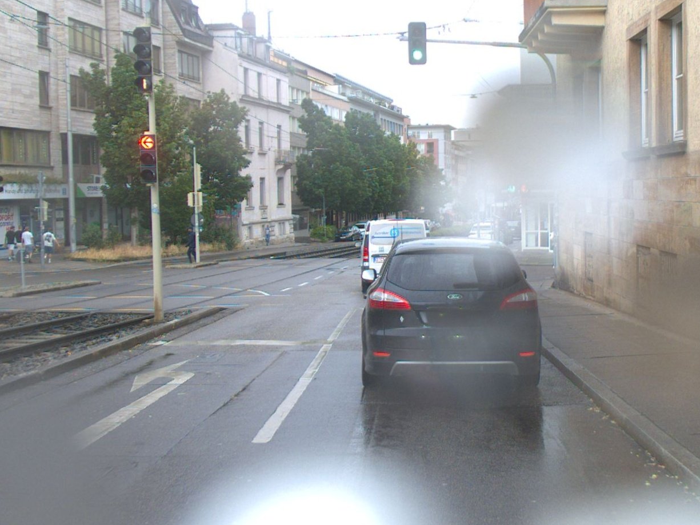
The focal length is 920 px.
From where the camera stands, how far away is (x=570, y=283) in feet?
70.1

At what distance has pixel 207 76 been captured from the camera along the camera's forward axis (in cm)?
7105

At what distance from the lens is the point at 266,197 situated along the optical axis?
76.5 meters

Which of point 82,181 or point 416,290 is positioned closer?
point 416,290

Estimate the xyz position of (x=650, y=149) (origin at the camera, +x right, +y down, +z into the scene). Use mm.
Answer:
(4487, -1598, 13417)

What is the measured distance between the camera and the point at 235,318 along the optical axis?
17.3 metres

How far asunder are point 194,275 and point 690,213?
25906 mm

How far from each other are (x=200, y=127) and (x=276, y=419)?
56153mm

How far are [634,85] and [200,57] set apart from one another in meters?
59.1

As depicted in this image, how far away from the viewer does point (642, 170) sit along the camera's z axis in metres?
14.1

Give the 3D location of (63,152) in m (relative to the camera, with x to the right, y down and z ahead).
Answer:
(-16.39, -6.05, 54.74)

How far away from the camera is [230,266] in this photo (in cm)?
4136

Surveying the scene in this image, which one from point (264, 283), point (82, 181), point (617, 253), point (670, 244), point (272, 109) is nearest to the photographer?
point (670, 244)

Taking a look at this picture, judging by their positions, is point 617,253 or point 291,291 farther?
point 291,291

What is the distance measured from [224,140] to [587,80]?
148 ft

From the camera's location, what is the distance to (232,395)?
9.17m

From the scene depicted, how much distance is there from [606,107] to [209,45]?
186 feet

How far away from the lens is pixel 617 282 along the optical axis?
53.2 feet

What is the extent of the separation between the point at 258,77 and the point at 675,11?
211ft

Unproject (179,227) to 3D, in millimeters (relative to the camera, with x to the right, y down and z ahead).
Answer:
(-10363, -2088, 57438)

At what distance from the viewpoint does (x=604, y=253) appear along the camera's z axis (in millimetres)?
17197

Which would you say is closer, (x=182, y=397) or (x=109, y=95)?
(x=182, y=397)

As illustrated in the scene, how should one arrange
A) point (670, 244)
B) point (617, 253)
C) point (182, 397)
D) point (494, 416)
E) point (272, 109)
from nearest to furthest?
point (494, 416), point (182, 397), point (670, 244), point (617, 253), point (272, 109)
